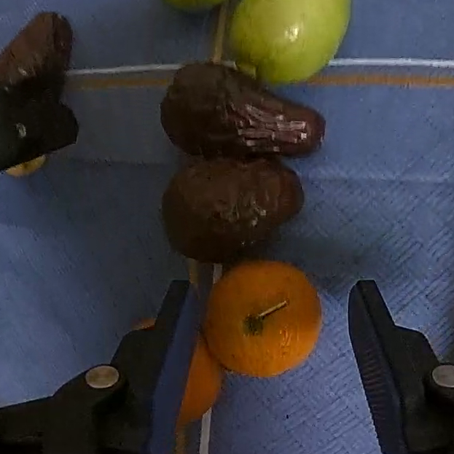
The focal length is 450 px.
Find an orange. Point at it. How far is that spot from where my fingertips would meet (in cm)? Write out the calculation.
Where the fingertips would meet: at (272, 300), depth ≈ 12.9 cm
Orange: at (261, 326), depth ≈ 11.8 cm
Forward = object depth - fingertip depth = 11.8 - 12.9 = -1.1 cm
Right of the fingertips ≈ -0.3 cm
Down from the fingertips ≈ 0.4 cm
Total distance = sqrt(forward^2 + right^2 + down^2) = sqrt((-1.1)^2 + (-0.3)^2 + 0.4^2) = 1.2 cm
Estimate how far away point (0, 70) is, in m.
0.176
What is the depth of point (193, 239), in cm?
13.6
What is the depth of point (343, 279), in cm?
14.2
